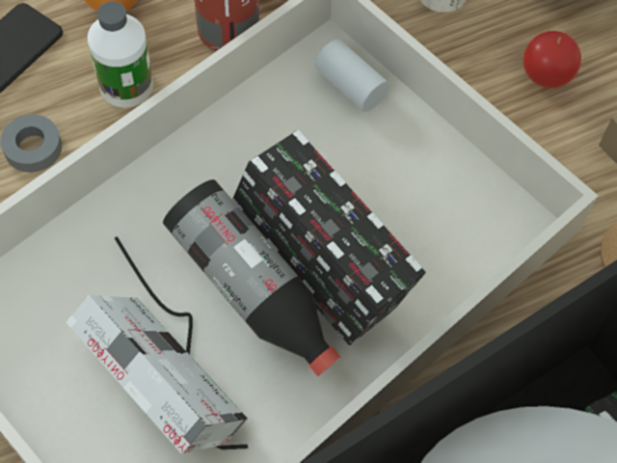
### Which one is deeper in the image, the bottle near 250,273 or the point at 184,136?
point at 184,136

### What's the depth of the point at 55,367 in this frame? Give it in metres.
1.12

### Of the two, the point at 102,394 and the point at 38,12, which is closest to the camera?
point at 102,394

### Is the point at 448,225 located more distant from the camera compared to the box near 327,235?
Yes

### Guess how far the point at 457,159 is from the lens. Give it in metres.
1.24

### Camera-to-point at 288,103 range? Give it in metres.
1.27

